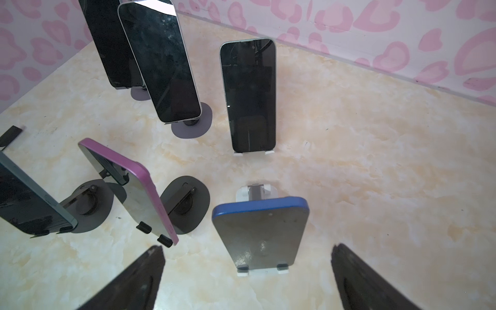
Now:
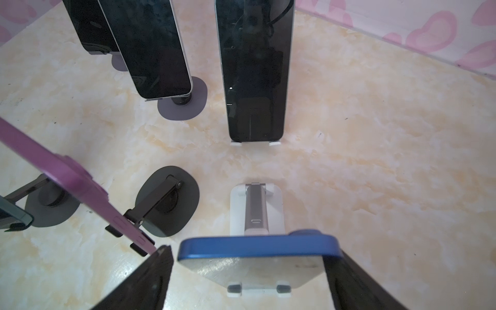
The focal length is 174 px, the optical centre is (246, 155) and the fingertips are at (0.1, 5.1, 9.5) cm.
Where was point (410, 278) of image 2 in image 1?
[385, 254]
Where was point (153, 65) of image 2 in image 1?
[172, 96]
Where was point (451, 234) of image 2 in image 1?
[416, 216]
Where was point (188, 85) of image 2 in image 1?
[198, 110]
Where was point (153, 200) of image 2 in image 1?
[174, 202]
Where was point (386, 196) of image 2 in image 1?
[363, 189]
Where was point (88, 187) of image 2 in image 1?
[149, 181]
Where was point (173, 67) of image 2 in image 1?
[186, 95]
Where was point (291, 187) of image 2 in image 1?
[284, 187]
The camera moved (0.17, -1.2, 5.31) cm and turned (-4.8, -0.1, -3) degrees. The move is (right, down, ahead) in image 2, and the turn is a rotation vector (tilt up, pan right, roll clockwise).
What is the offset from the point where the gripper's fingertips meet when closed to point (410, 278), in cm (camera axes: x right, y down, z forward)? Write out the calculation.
Same point in image 1: (385, 254)
Lens distortion: small
With the camera's turn undone = (385, 254) rotated by (4.8, 0.1, 3) degrees = (375, 242)
Disparity in y = 242 - 278 = -36 px
Pixels from centre = 242 - 155 = 87 px
Depth = (focal length * move down - pixels from centre * move ahead) / disparity = (174 * (-1.2) - 87 * 5.31) / (-36) = (-208.8 - 461.97) / (-36) = -670.77 / (-36) = 18.6 cm
Right of the camera: about 17.7 cm
Down from the camera: about 12.3 cm
From the fingertips = (right, down, depth) - fingertips = (17.7, 12.3, 18.6) - (0.1, 5.1, 9.5) = (17.6, 7.2, 9.1) cm
Between the fingers? no
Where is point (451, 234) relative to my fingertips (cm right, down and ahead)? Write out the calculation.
Same point in image 1: (416, 216)
Lens distortion: small
With the camera's turn undone = (416, 216) rotated by (4.8, 0.1, 3) degrees = (409, 209)
Disparity in x = 409 - 451 = -42 px
Pixels from centre = 409 - 246 = 163 px
Depth = (focal length * move right - pixels from centre * move ahead) / disparity = (174 * 0.17 - 163 * 5.31) / (-42) = (29.58 - 865.53) / (-42) = -835.95 / (-42) = 19.9 cm
Right of the camera: about 23.6 cm
Down from the camera: about 8.4 cm
From the fingertips = (right, down, depth) - fingertips = (23.6, 8.4, 19.9) - (0.1, 5.1, 9.5) = (23.5, 3.3, 10.4) cm
Between the fingers? no
